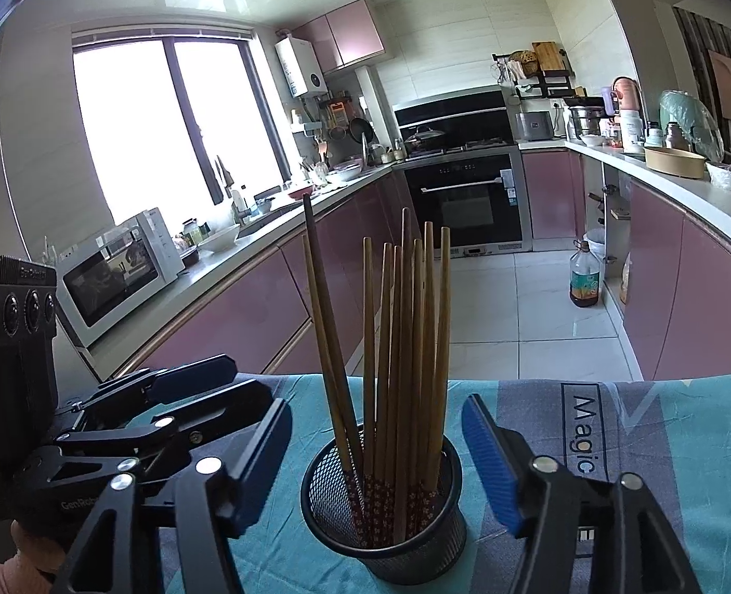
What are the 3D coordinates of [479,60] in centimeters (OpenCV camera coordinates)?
(85.7, -188.2, 188.2)

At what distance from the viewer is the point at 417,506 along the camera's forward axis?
15.6 centimetres

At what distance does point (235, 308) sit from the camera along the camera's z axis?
0.887m

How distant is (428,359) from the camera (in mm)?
161

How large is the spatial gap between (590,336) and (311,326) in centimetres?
125.0

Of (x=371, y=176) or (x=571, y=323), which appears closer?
(x=571, y=323)

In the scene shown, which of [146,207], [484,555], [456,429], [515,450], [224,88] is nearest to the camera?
[515,450]

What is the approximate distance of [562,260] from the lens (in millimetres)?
1833

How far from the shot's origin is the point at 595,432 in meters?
0.196

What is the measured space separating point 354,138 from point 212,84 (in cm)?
125.4

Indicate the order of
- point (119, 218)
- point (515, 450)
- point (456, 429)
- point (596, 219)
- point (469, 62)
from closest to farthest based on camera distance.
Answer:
point (515, 450), point (456, 429), point (119, 218), point (596, 219), point (469, 62)

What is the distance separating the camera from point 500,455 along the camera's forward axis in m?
0.073

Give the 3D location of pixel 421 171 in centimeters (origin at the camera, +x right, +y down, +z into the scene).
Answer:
(38.4, -87.6, 208.4)

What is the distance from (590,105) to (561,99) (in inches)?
30.02

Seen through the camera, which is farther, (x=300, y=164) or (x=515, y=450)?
(x=300, y=164)

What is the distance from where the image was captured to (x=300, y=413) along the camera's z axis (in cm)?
33.6

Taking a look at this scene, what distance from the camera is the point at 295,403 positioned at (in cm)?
35.1

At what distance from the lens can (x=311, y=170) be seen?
212.2 cm

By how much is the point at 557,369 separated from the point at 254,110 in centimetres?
244.4

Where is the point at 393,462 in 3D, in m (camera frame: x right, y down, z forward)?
(0.016, 0.096, 0.168)

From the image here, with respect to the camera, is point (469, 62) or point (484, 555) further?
point (469, 62)

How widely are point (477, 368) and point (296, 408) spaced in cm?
112.0

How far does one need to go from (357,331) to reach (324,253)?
1.462 feet
